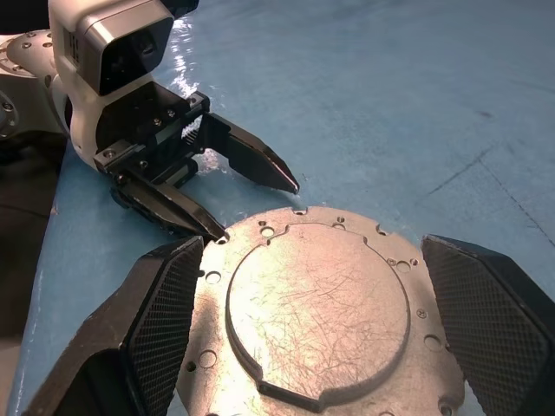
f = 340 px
[request] Please estimate how far the lid at pixel (316, 315) lies from point (392, 397). [inches]
[reply] Approx. 1 inch
[request] Tell me the distance between the camera and the lid at pixel (316, 315). [inches]
[reply] Approx. 4 inches
[request] I need to know if point (428, 270) is closer than 3 inches to the camera.
[reply] No
[request] How far back from the lens is point (371, 399), in inches?
[reply] Approx. 3 inches
[request] Guess how far point (392, 397) is from the lens. [inches]
[reply] Approx. 3 inches
[request] With point (189, 365) as zero, what's the depth of point (115, 13), in inches?
[reply] Approx. 2 inches
[request] Point (55, 328) — depth, in inches?
[reply] Approx. 6 inches
